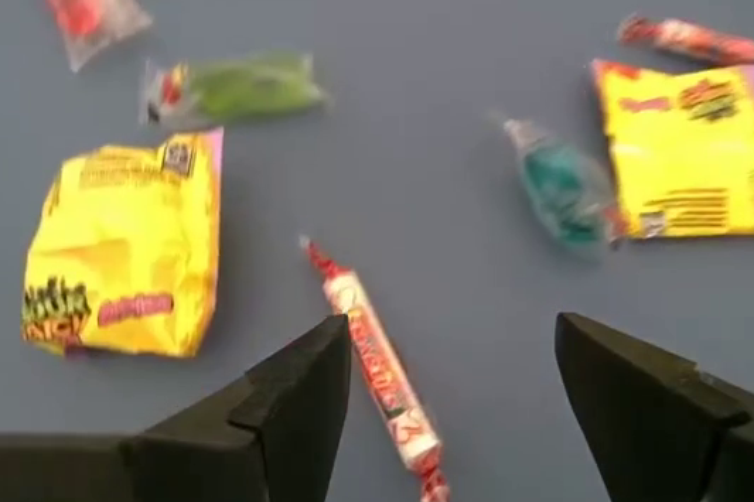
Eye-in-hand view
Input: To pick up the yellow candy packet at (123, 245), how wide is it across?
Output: 5.6 cm
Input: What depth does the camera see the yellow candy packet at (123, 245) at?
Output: 13.8 cm
